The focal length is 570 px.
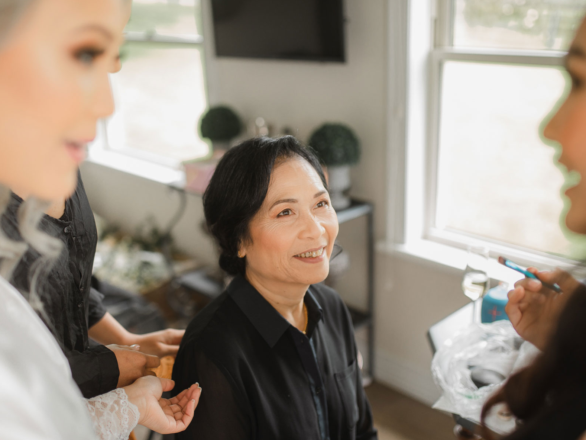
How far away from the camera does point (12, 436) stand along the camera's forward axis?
0.52 meters

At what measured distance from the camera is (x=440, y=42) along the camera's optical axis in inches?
90.9

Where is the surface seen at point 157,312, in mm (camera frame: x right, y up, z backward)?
(-682, -463, -2821)

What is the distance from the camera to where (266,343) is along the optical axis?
125 centimetres

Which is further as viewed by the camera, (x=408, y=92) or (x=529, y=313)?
(x=408, y=92)

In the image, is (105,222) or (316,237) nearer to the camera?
(316,237)

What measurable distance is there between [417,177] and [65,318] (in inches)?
67.9

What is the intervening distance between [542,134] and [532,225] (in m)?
1.66

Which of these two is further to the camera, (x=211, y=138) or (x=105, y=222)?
(x=105, y=222)

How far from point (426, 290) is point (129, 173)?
233 centimetres

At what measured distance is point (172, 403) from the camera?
101cm

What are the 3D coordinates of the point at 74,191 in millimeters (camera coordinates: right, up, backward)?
(-453, 59, -1163)

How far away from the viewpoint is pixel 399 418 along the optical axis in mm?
2548

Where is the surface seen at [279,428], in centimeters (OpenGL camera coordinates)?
(-3, -44, -119)

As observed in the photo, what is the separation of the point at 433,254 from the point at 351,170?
0.53 metres

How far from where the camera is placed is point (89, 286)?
121 centimetres

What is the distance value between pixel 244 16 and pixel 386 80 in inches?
33.4

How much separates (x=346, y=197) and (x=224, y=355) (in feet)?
4.82

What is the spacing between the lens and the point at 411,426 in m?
2.49

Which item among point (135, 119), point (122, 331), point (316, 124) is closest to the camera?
point (122, 331)

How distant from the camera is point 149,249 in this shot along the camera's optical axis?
378 centimetres

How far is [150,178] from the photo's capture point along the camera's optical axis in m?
3.74

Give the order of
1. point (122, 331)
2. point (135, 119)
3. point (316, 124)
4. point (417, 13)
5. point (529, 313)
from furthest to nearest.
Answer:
point (135, 119) > point (316, 124) > point (417, 13) > point (122, 331) > point (529, 313)
